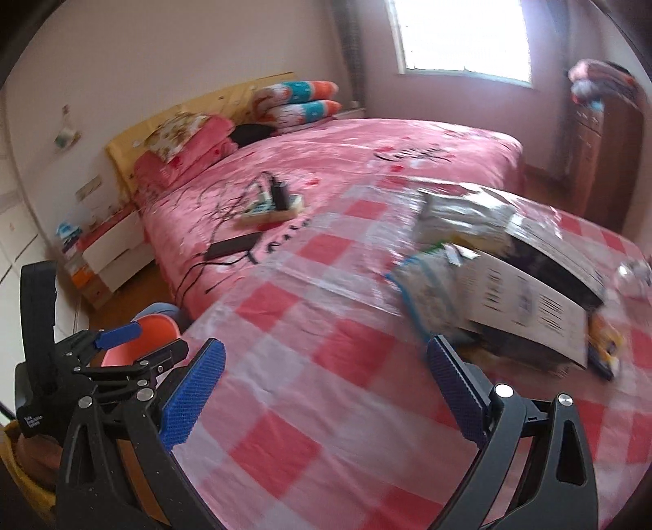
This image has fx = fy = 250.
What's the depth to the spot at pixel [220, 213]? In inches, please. 30.2
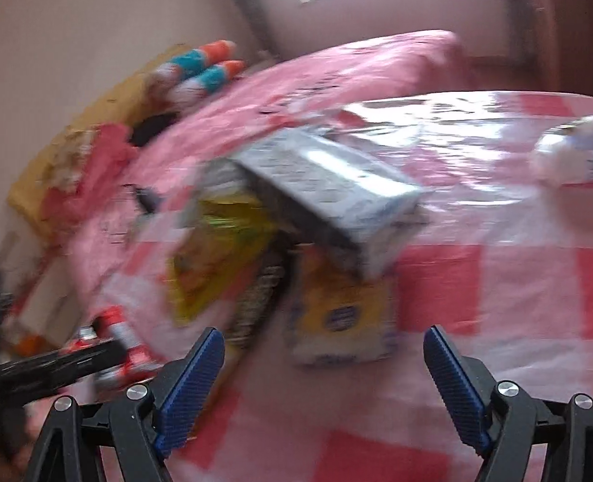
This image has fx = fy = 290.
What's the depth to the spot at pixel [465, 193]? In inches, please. 6.8
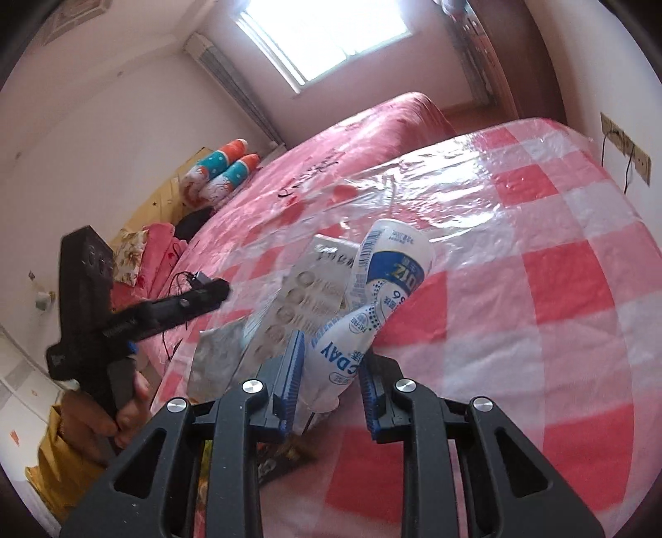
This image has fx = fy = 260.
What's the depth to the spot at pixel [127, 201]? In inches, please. 65.3
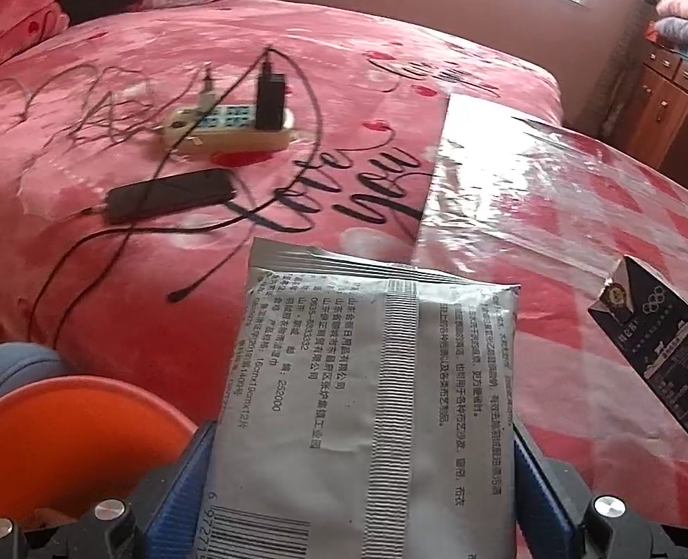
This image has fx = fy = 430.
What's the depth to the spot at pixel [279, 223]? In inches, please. 15.2
